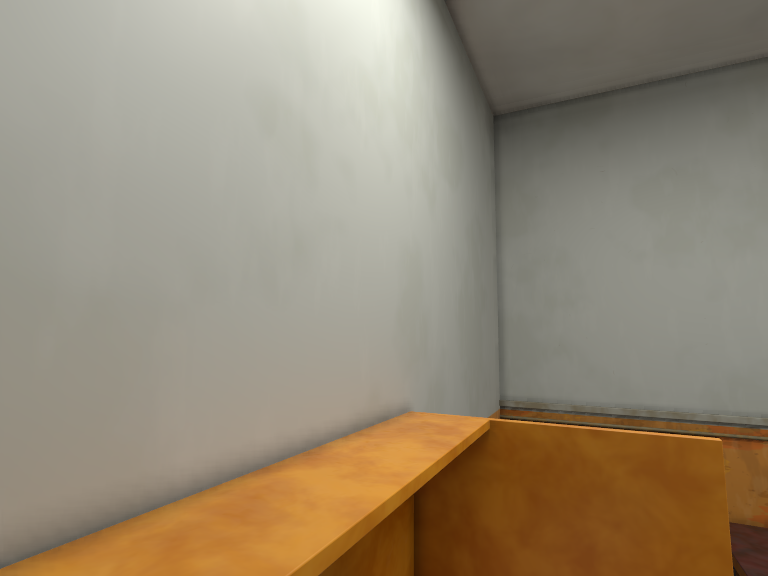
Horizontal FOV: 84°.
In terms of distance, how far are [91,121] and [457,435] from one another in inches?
28.02

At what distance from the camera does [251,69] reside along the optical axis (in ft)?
1.96

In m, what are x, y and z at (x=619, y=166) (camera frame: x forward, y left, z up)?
(1.986, -1.104, 0.570)

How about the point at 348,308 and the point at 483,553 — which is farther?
the point at 483,553

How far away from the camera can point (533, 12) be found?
5.125 ft

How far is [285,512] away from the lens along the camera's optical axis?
429mm

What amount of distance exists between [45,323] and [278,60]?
0.50 metres

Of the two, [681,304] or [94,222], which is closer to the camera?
[94,222]

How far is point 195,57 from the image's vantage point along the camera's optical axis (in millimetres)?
510

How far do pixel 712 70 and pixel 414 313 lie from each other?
6.133ft

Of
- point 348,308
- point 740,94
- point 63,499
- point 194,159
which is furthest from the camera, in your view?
point 740,94

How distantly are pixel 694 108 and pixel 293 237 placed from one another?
2.08 m

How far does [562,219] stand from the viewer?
2069 millimetres

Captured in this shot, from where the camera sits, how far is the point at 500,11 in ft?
5.12

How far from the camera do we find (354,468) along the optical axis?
22.77 inches

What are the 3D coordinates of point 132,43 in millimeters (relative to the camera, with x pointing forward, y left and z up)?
(438, 260, 253)

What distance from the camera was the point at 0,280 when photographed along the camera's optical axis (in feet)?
1.08

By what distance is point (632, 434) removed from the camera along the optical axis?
0.83 metres

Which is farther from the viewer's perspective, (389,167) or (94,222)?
(389,167)

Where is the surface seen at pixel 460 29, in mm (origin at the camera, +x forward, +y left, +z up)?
(1651, -298, 1008)

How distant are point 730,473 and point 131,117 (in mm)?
2253

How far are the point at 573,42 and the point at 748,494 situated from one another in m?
1.92

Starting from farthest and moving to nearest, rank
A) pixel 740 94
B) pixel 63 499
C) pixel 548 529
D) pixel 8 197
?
pixel 740 94 > pixel 548 529 > pixel 63 499 > pixel 8 197
